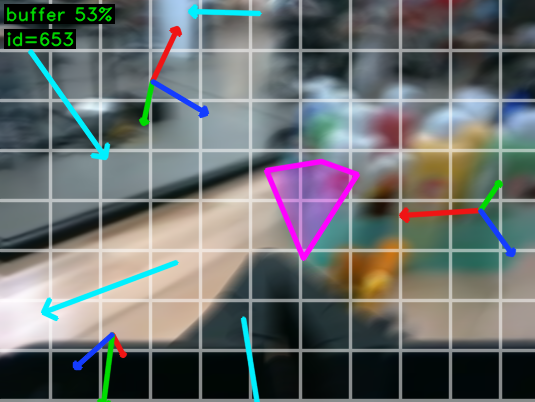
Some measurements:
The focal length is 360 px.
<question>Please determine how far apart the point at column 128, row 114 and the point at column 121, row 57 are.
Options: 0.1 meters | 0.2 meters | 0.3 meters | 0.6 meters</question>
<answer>0.6 meters</answer>
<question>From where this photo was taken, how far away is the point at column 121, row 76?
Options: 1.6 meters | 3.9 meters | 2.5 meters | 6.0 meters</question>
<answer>3.9 meters</answer>
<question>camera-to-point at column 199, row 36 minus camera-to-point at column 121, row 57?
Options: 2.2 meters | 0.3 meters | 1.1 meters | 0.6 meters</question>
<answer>2.2 meters</answer>
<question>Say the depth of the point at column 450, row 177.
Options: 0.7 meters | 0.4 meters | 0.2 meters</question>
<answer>0.4 meters</answer>
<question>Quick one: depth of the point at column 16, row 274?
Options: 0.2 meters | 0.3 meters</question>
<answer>0.3 meters</answer>
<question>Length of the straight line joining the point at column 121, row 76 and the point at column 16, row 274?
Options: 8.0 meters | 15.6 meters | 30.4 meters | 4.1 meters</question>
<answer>4.1 meters</answer>
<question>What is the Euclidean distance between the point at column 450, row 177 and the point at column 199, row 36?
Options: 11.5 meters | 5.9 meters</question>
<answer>5.9 meters</answer>
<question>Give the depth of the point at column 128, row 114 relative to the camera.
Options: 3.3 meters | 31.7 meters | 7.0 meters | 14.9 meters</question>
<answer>3.3 meters</answer>
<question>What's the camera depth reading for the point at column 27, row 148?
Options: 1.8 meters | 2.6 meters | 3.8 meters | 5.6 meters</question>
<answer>2.6 meters</answer>
